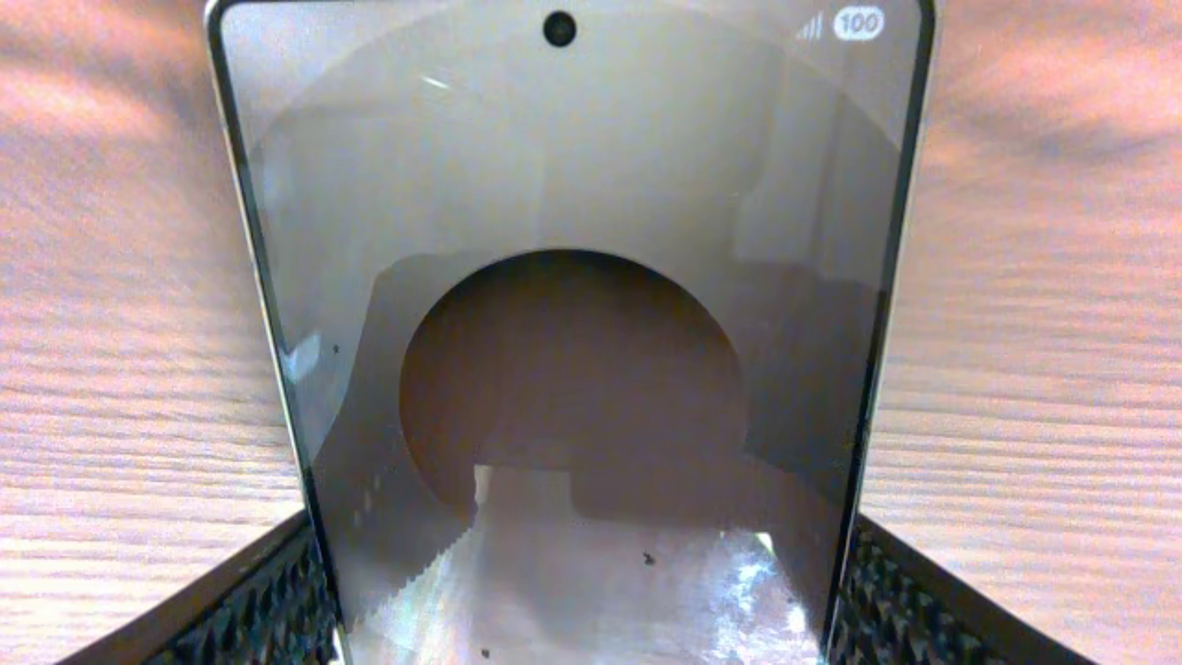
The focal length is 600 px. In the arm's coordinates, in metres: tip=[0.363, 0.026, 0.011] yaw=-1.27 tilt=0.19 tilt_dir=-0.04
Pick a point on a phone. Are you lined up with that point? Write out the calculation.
Phone: at (573, 191)
Going straight down, the gripper lands at: (588, 538)
Error right in the image ≈ -0.003 m
Error up in the image ≈ 0.055 m
Image right, in the arm's axes = (cos(yaw), sin(yaw)) = (cos(-1.27), sin(-1.27)) = (0.296, -0.955)
Image up, in the arm's axes = (-sin(yaw), cos(yaw)) = (0.955, 0.296)
Move = error right × image right + error up × image up = -0.003 × (0.296, -0.955) + 0.055 × (0.955, 0.296) = (0.052, 0.019) m
Goal = tip + move = (0.363, 0.026) + (0.052, 0.019) = (0.415, 0.045) m
Length of the move = √(0.052² + 0.019²) = 0.055 m
Lined up (within 0.02 m)? 0.055 ≥ 0.02, so no
